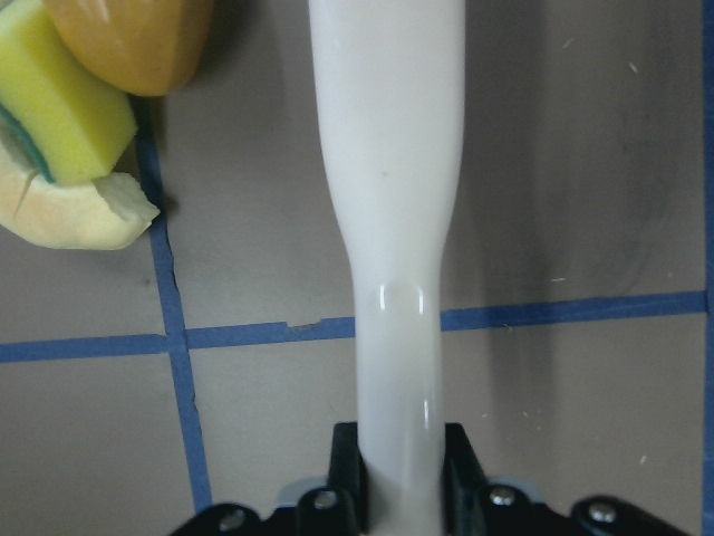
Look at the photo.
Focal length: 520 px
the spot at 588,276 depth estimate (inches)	8.9
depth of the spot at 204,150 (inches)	9.1
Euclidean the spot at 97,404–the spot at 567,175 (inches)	9.7
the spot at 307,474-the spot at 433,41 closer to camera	spot at 433,41
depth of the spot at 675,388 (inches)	9.1
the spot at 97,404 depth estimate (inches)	10.2
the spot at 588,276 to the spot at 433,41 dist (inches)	5.4
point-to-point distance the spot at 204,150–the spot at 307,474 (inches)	6.4
